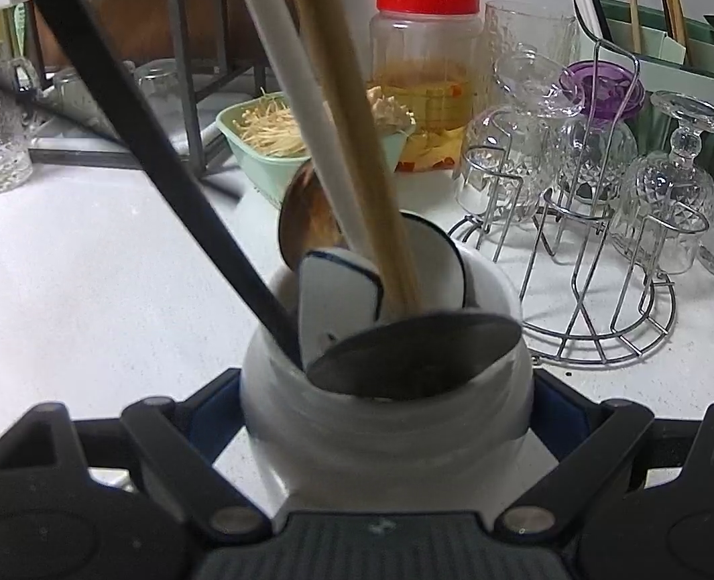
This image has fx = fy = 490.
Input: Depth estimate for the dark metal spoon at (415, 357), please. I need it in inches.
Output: Approx. 3.4 inches.
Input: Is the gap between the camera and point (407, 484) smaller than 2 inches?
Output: No.
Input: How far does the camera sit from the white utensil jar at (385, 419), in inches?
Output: Approx. 3.7 inches.
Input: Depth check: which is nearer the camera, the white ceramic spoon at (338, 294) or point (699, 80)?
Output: The white ceramic spoon at (338, 294).
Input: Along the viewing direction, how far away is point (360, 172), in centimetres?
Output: Approx. 6.9 centimetres.
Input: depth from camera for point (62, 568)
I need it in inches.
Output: Approx. 1.8 inches.
